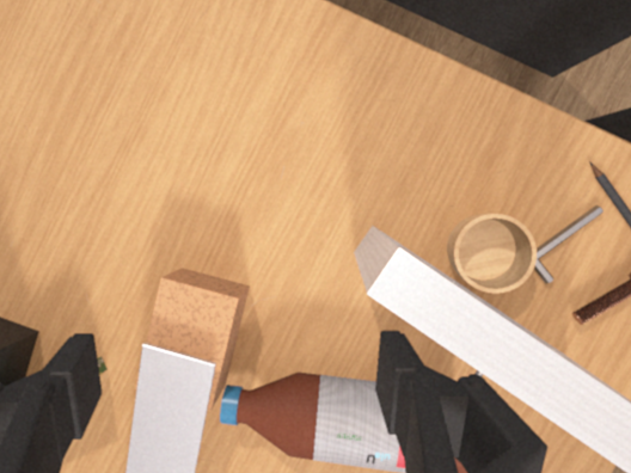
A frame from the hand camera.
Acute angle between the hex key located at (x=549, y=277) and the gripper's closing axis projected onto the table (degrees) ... 38°
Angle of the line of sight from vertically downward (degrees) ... 5°
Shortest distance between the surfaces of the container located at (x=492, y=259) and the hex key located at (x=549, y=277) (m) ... 0.004 metres
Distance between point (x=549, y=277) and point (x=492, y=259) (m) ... 0.046 metres
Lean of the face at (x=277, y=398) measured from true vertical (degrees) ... 38°
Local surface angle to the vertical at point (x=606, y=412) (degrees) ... 90°
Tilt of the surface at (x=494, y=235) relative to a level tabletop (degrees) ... 0°
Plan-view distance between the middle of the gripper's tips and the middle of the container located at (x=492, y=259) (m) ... 0.157 metres
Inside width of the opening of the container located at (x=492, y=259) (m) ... 0.055 metres
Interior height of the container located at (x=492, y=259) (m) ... 0.030 metres
